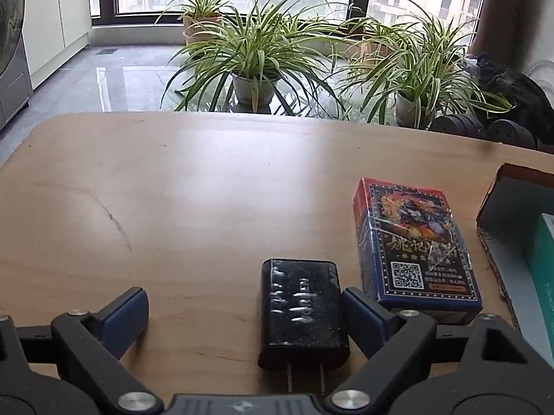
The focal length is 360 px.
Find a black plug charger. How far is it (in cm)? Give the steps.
Pixel: (303, 316)
Opposite edges: (261, 324), (346, 327)
Size in pixels = sqrt((346 - 261)^2 + (327 - 324)^2) = 85 px
Actual size ≈ 3.7 cm
Depth = focal length * actual size / size in pixels = 360 * 3.7 / 85 = 15.7 cm
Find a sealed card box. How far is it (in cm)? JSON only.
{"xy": [416, 253], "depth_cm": 18.5}
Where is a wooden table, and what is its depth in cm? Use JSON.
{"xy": [175, 195], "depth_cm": 24.7}
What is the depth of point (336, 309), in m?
0.15
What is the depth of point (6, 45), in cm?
78.6
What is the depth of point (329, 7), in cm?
153.0
